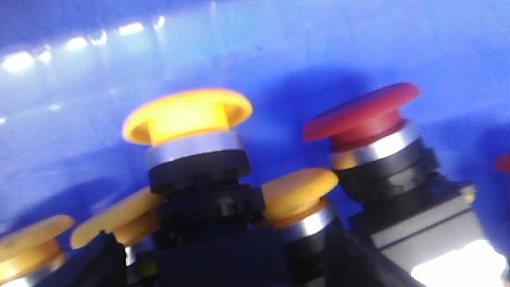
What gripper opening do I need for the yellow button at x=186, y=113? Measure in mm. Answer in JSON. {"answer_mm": 11}
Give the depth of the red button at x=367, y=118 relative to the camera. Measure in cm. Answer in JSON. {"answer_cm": 13.2}
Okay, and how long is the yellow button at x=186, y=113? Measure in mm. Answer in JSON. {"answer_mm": 37}
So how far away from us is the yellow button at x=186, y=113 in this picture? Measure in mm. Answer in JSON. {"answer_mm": 121}
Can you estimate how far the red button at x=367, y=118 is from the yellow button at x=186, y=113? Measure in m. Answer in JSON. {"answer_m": 0.054}
